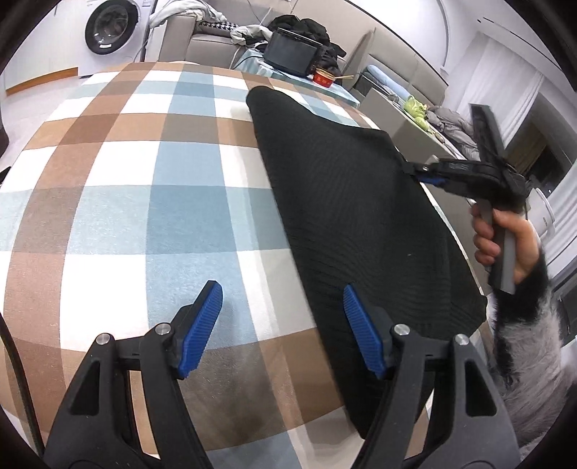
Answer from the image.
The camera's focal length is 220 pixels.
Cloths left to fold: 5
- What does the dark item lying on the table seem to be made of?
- Fabric
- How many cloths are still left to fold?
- There are 5 cloths left to fold.
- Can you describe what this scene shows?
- A dark piece of cloth lies spread out on a table with a checked covering in brown, white and blue-grey. Two black gripper jaws with blue tips reach in from the bottom, while a hand on the right holds another black gripper device near the cloth. Various items sit at the far end of the table, and a front-loading washing machine stands in the background.
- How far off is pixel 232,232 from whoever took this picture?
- 17.9 cm.
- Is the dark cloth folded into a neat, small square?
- No, it's spread out.
